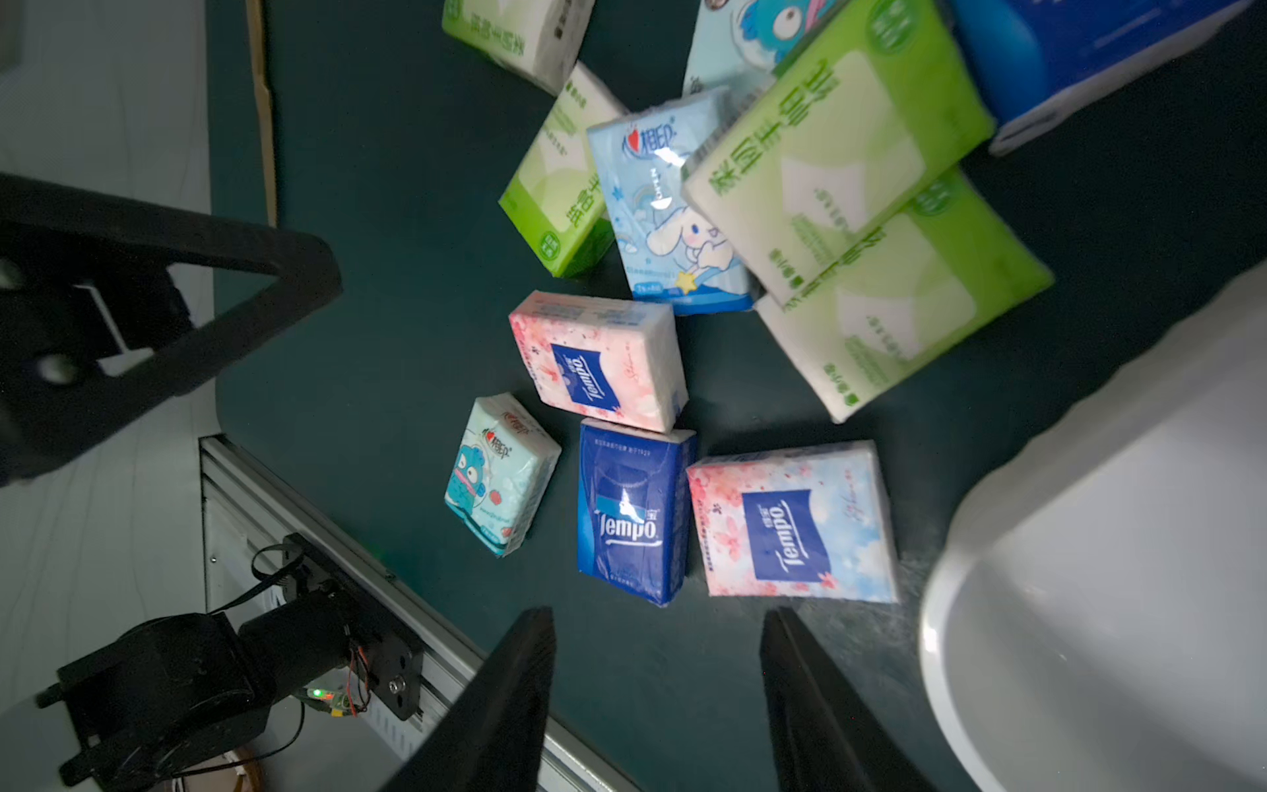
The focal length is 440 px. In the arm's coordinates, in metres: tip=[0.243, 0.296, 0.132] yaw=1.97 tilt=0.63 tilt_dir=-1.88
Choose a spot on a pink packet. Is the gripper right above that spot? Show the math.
Pink packet: pixel (795, 527)
Going straight down, the gripper lands at: (768, 514)
Error right in the picture ≈ 0.011 m
Error up in the picture ≈ -0.003 m
Picture right, in the arm's axes = (cos(yaw), sin(yaw)) = (cos(1.97), sin(1.97)) = (-0.389, 0.921)
Picture up, in the arm's axes = (-sin(yaw), cos(yaw)) = (-0.921, -0.389)
Move = error right · picture right + error up · picture up = 0.011 · (-0.389, 0.921) + (-0.003) · (-0.921, -0.389) = (-0.002, 0.011) m
New position = tip + move = (0.243, 0.296) + (-0.002, 0.011) = (0.241, 0.307) m
Distance to move = √((-0.002)² + 0.011²) = 0.011 m
Lined up (within 0.02 m)? 0.011 < 0.02, so yes
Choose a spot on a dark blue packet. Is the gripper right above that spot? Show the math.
Dark blue packet: pixel (633, 511)
Going straight down, the gripper lands at: (768, 514)
Error right in the picture ≈ -0.060 m
Error up in the picture ≈ -0.008 m
Picture right, in the arm's axes = (cos(yaw), sin(yaw)) = (cos(1.97), sin(1.97)) = (-0.389, 0.921)
Picture up, in the arm's axes = (-sin(yaw), cos(yaw)) = (-0.921, -0.389)
Move = error right · picture right + error up · picture up = -0.060 · (-0.389, 0.921) + (-0.008) · (-0.921, -0.389) = (0.031, -0.052) m
New position = tip + move = (0.243, 0.296) + (0.031, -0.052) = (0.274, 0.244) m
Distance to move = √(0.031² + (-0.052)²) = 0.061 m
Lined up (within 0.02 m)? 0.061 ≥ 0.02, so no
